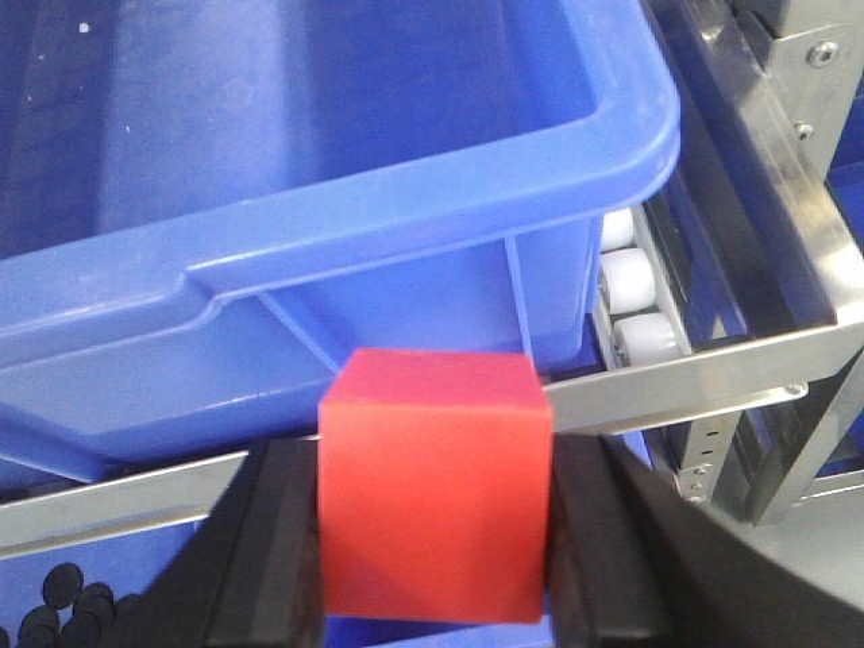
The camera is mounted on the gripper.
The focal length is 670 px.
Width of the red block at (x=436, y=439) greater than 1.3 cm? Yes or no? yes
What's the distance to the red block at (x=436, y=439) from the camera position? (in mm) 94
